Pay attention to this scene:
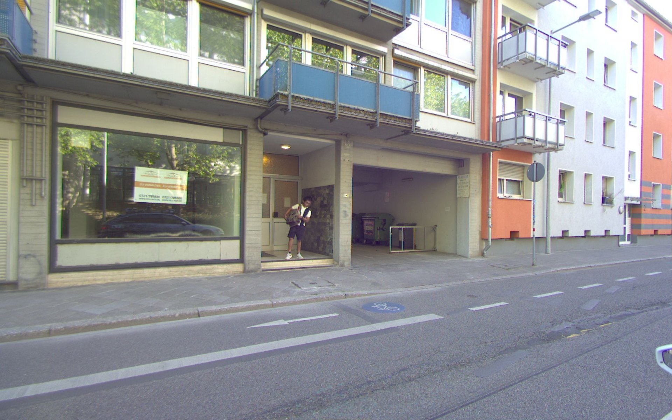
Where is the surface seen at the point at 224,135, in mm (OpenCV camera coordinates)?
(-2641, -1713, 7990)

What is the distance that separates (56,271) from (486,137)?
41.4ft

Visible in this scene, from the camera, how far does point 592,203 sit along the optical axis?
53.2ft

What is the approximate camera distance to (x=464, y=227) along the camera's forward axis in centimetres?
1217

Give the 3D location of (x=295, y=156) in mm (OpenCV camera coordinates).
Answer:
(-1440, -1800, 11643)

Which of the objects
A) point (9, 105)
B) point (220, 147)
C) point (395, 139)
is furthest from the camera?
point (395, 139)

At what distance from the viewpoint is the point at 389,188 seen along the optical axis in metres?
16.1

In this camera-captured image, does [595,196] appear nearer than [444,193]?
No

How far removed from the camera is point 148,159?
13.5 meters

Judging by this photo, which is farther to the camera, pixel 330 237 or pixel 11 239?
pixel 330 237

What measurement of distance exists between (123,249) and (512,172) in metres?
13.2

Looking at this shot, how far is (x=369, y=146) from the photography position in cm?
1058

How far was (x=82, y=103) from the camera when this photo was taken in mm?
6631

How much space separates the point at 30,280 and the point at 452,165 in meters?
11.9

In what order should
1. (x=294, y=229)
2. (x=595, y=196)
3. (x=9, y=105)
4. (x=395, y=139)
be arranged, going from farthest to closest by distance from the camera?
1. (x=595, y=196)
2. (x=395, y=139)
3. (x=294, y=229)
4. (x=9, y=105)

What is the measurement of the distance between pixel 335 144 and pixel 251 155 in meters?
2.44

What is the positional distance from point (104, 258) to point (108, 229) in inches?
545

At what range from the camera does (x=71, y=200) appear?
35.0 ft

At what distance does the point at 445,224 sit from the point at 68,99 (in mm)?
11616

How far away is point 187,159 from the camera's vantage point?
35.1ft

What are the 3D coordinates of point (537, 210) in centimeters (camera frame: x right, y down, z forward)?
(806, -6, 1398)

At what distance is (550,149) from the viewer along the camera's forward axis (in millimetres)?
14343
